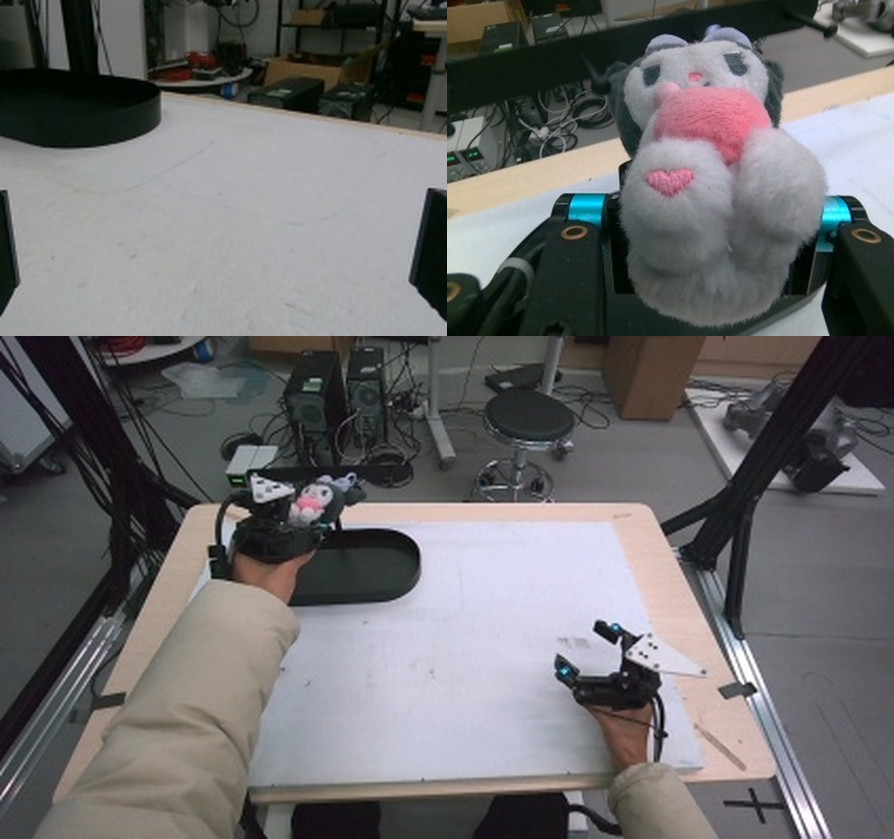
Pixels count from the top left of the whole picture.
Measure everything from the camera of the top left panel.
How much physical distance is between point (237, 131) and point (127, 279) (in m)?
0.232

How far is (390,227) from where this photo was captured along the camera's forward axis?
25.4 cm

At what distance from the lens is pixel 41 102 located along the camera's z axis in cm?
50.8

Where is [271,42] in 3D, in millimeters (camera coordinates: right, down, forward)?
(354, -957, 3339)

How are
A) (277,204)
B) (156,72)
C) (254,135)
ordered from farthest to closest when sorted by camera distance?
(156,72)
(254,135)
(277,204)

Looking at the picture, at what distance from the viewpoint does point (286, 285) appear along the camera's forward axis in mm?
204

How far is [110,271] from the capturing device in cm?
20.7

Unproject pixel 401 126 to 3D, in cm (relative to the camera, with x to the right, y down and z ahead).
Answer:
(96.1, -22.6, 243.6)

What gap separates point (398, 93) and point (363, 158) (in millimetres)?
2588

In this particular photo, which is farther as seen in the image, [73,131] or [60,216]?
[73,131]

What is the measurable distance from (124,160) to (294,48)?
3.184 metres

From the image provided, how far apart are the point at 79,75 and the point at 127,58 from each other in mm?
1972

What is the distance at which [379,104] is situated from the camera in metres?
2.717

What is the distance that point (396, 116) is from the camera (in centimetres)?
259.4

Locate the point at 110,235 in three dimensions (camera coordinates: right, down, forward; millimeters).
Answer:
(-67, 40, 238)

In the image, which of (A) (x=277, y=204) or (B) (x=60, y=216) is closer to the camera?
(B) (x=60, y=216)

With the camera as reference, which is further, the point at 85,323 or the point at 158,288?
the point at 158,288

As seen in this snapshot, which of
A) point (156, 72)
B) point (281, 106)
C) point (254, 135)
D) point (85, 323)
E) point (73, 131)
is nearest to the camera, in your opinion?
point (85, 323)

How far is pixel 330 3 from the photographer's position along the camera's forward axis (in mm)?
3134

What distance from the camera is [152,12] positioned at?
9.542ft

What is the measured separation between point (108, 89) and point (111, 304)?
14.44 inches

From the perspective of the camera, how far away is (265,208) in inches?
10.75

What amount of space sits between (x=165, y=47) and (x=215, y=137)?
2881mm
